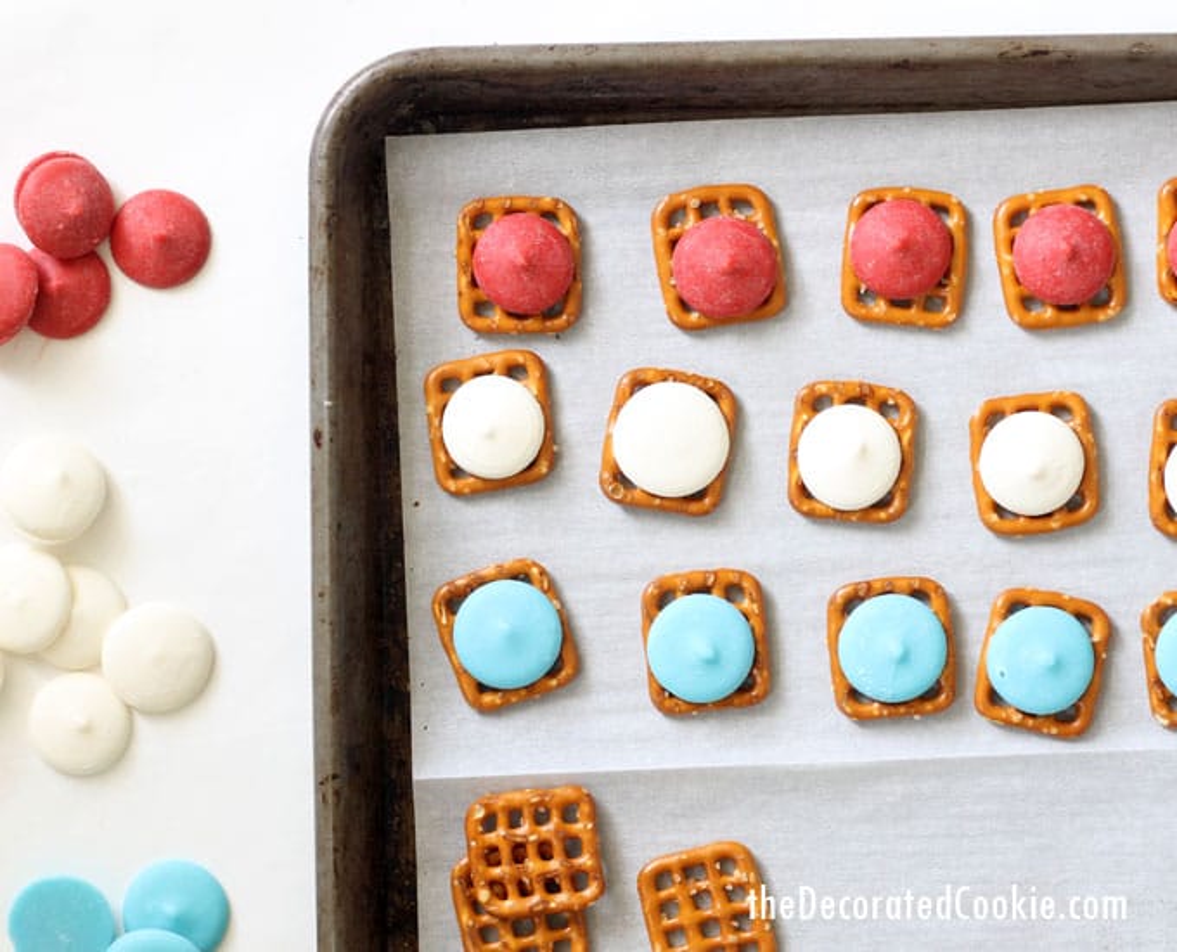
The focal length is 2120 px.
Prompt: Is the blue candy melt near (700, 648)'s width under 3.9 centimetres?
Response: yes

